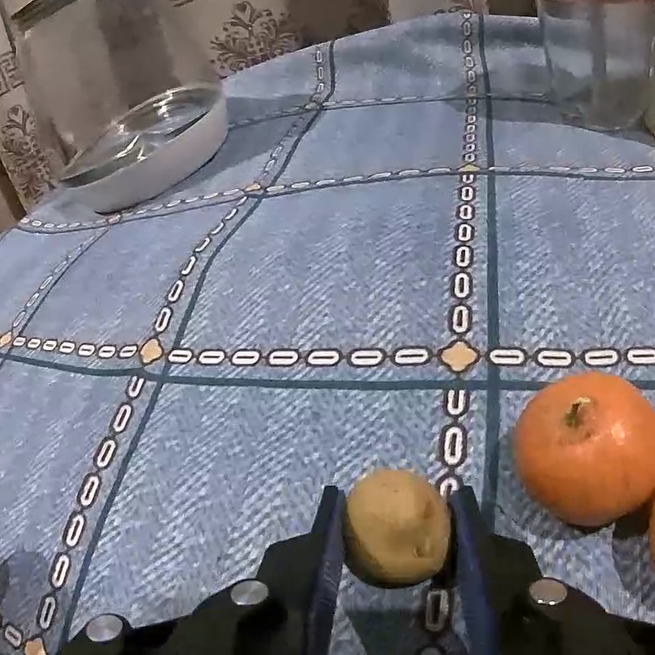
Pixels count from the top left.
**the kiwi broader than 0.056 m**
nope

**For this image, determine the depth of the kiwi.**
0.107 m

